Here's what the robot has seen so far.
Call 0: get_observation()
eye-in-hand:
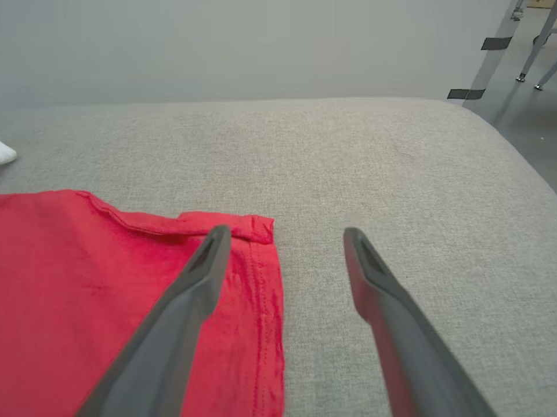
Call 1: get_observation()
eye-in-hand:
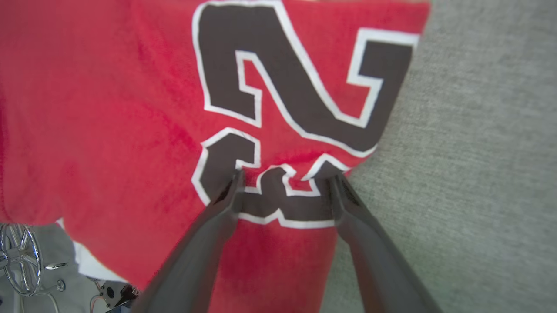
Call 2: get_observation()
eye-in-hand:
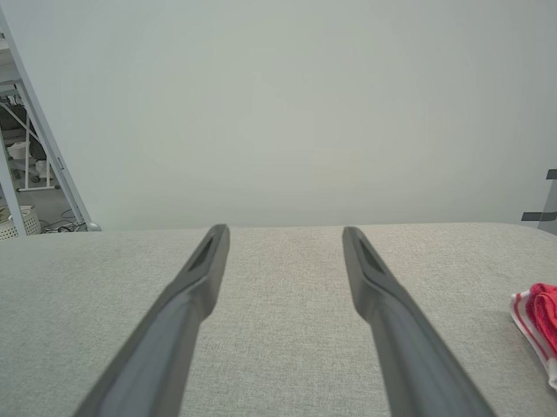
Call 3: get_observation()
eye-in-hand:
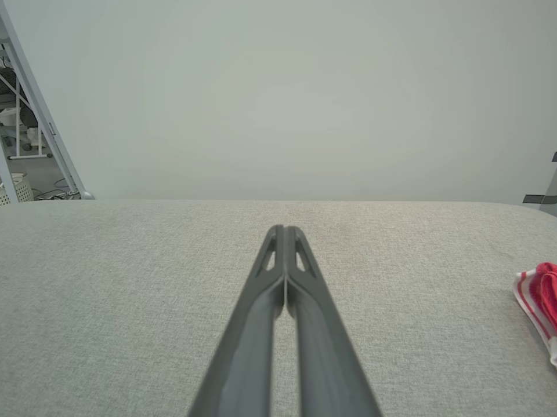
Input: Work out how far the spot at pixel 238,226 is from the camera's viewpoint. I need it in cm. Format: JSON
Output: {"answer_cm": 40.2}
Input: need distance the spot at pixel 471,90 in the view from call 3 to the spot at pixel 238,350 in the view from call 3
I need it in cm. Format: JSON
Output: {"answer_cm": 61.5}
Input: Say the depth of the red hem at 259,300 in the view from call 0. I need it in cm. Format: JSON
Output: {"answer_cm": 17.9}
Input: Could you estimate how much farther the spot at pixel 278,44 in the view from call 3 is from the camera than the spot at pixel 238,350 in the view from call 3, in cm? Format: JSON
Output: {"answer_cm": 47.0}
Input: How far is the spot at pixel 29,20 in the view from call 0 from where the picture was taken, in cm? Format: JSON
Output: {"answer_cm": 45.6}
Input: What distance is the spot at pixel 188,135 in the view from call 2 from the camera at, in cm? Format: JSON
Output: {"answer_cm": 66.6}
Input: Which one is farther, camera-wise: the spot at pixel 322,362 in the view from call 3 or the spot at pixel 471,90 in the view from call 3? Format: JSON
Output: {"answer": "spot at pixel 471,90 in the view from call 3"}
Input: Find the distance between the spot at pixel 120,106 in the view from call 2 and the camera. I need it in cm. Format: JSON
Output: {"answer_cm": 67.0}
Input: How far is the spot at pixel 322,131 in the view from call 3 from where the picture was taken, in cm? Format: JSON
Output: {"answer_cm": 60.1}
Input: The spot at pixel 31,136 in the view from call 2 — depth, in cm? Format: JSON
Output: {"answer_cm": 216.4}
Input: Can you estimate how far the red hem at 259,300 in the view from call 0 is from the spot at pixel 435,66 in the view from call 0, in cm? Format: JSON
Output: {"answer_cm": 54.8}
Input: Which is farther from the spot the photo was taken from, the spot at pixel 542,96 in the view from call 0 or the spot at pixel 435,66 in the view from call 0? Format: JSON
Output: {"answer": "spot at pixel 542,96 in the view from call 0"}
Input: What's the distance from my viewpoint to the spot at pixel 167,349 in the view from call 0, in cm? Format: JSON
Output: {"answer_cm": 6.3}
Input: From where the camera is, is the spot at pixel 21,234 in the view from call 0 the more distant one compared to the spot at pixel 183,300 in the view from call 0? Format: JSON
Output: {"answer": true}
